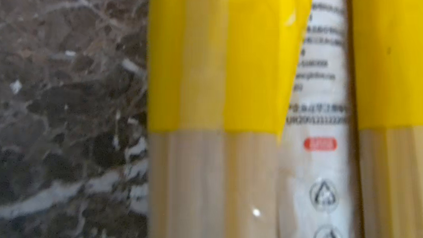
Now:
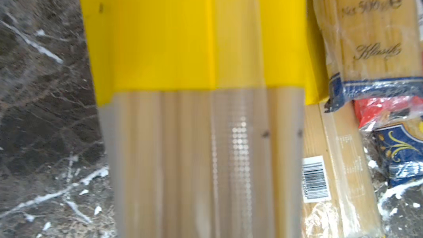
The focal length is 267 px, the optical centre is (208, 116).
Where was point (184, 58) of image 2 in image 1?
moved
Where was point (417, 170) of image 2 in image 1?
out of view
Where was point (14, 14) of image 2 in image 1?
out of view
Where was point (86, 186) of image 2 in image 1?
out of view
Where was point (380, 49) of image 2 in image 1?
out of view
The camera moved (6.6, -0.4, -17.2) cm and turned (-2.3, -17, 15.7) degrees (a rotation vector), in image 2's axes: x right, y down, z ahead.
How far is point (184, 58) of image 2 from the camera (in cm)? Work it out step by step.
Same point in image 1: it moved, so can't triangulate
Estimated depth ≈ 5.7 cm
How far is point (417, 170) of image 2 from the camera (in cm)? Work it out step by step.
Same point in image 1: out of view, so can't triangulate
Estimated depth ≈ 25.2 cm
